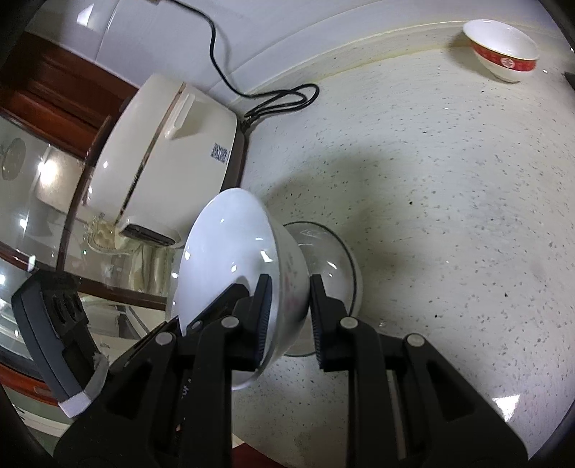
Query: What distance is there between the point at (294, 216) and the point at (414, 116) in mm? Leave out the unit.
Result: 184
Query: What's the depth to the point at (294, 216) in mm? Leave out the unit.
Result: 254
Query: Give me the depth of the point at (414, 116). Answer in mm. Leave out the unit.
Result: 194
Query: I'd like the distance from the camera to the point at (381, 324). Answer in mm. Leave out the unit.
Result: 161
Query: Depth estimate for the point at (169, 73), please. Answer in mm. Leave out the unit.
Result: 315
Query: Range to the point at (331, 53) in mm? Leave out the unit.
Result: 258
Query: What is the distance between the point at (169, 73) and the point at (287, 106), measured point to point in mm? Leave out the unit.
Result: 264
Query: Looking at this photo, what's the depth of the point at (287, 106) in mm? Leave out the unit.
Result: 327
